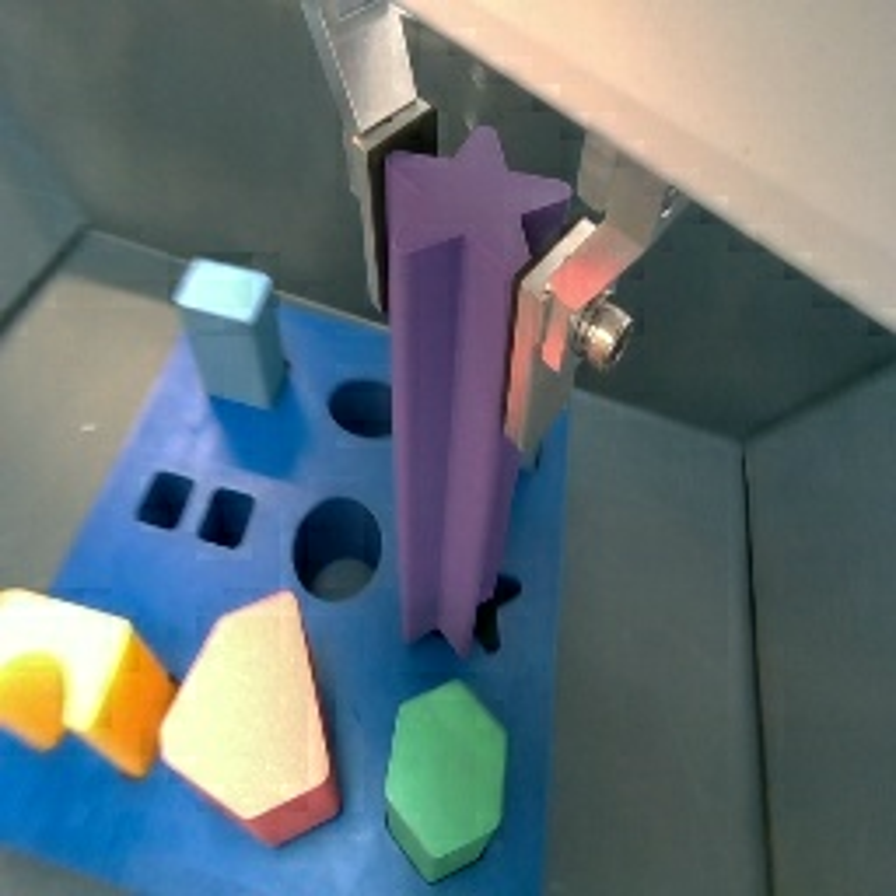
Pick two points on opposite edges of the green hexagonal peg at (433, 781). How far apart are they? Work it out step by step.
Real size ≈ 3.6 cm
Edges: (390, 778), (502, 786)
Apparent size = sqrt((502 - 390)^2 + (786 - 778)^2) = 112 px
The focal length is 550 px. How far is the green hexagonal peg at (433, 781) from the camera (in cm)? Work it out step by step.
Distance from the camera = focal length * real size / apparent size = 550 * 3.6 / 112 = 17.7 cm
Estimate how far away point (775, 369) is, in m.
0.338
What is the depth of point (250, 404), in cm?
30.0
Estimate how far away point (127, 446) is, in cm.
28.3
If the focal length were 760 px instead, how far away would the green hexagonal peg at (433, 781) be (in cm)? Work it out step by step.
Distance from the camera = focal length * real size / apparent size = 760 * 3.6 / 112 = 24.4 cm
